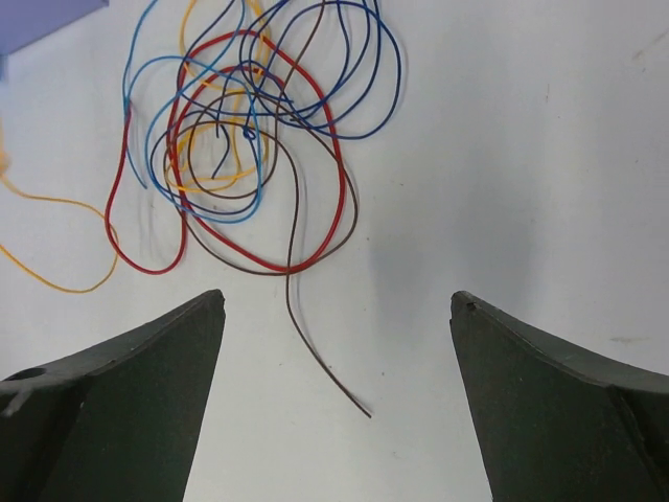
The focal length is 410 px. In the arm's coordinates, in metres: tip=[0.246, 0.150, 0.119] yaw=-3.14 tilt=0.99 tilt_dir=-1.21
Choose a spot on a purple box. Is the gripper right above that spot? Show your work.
Purple box: pixel (26, 20)
Spot straight below the gripper: (419, 284)
Gap right in the picture ≈ -0.350 m
Gap up in the picture ≈ 0.231 m
Picture right, in the arm's axes = (cos(yaw), sin(yaw)) = (cos(-3.14), sin(-3.14)) = (-1.000, -0.002)
Picture up, in the arm's axes = (-sin(yaw), cos(yaw)) = (0.002, -1.000)
Move = gap right · picture right + gap up · picture up = -0.350 · (-1.000, -0.002) + 0.231 · (0.002, -1.000) = (0.350, -0.230) m
Goal = tip + move = (0.246, 0.150) + (0.350, -0.230) = (0.596, -0.080) m
Length of the move = √(0.350² + (-0.230)²) = 0.419 m
Lined up (within 0.02 m)? 0.419 ≥ 0.02, so no
